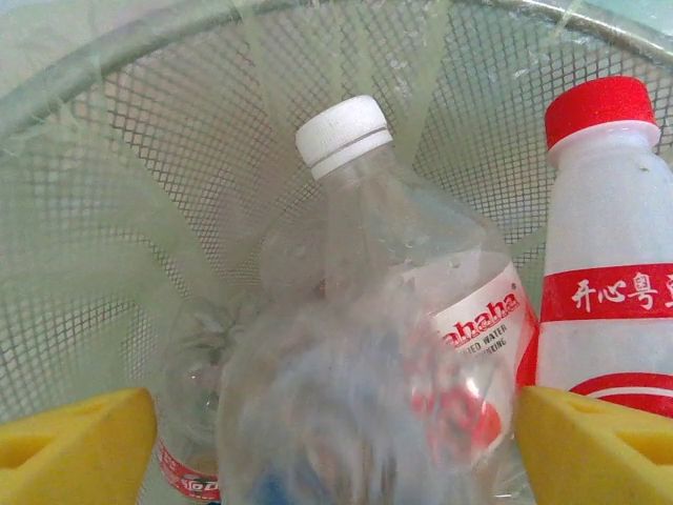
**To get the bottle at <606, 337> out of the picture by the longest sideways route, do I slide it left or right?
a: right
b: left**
b

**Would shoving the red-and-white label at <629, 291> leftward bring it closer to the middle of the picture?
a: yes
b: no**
a

